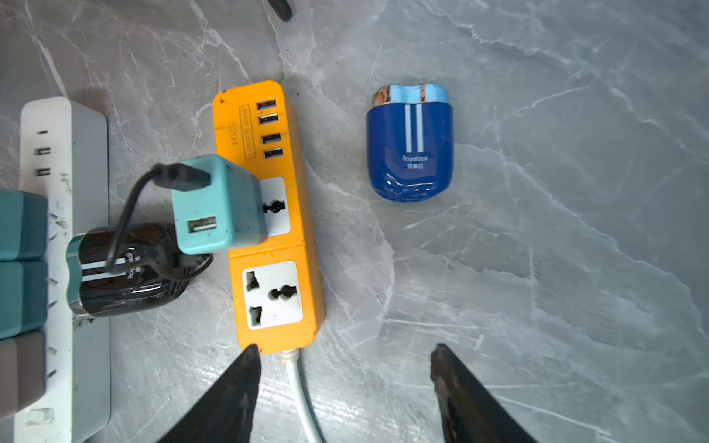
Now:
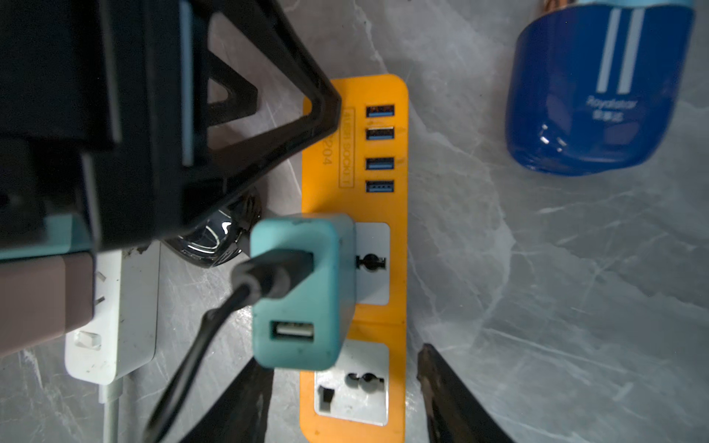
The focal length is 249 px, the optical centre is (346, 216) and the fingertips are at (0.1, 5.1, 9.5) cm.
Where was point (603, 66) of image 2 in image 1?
[407, 137]
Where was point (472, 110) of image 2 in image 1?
[351, 164]
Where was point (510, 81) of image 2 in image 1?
[366, 144]
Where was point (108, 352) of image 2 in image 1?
[61, 422]
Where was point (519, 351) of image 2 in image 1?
[410, 331]
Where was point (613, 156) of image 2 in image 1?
[431, 185]
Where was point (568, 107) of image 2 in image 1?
[395, 162]
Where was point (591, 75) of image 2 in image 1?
[402, 143]
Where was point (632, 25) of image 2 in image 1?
[417, 113]
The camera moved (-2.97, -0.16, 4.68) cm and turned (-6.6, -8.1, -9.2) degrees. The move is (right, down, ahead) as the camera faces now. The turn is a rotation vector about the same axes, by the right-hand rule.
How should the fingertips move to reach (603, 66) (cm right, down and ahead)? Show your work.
Match in image 1: (407, 137)
Lens distortion: small
Corrected for the turn = (407, 137) rotated by (6.6, 8.1, 9.2) degrees = (465, 114)
Parallax in x = 465 - 603 = -138 px
Pixels from centre = 465 - 346 = 119 px
Depth = (focal length * move right - pixels from centre * move ahead) / parallax = (249 * (-2.97) - 119 * 4.68) / (-138) = (-739.53 - 556.92) / (-138) = -1296.45 / (-138) = 9.4 cm
Right of the camera ~ 9.8 cm
Down from the camera ~ -5.3 cm
From the fingertips = (right, down, depth) - fingertips = (9.8, -5.3, 9.4) - (0.1, 5.1, 9.5) = (9.7, -10.4, -0.1) cm
Between the fingers? no
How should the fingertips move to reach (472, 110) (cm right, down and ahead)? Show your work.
Match in image 1: (351, 164)
Lens distortion: small
Corrected for the turn = (351, 164) rotated by (6.6, 8.1, 9.2) degrees = (398, 137)
Parallax in x = 398 - 472 = -74 px
Pixels from centre = 398 - 346 = 52 px
Depth = (focal length * move right - pixels from centre * move ahead) / parallax = (249 * (-2.97) - 52 * 4.68) / (-74) = (-739.53 - 243.36) / (-74) = -982.89 / (-74) = 13.3 cm
Right of the camera ~ 6.8 cm
Down from the camera ~ -5.3 cm
From the fingertips = (right, down, depth) - fingertips = (6.8, -5.3, 13.3) - (0.1, 5.1, 9.5) = (6.7, -10.4, 3.8) cm
Between the fingers? no
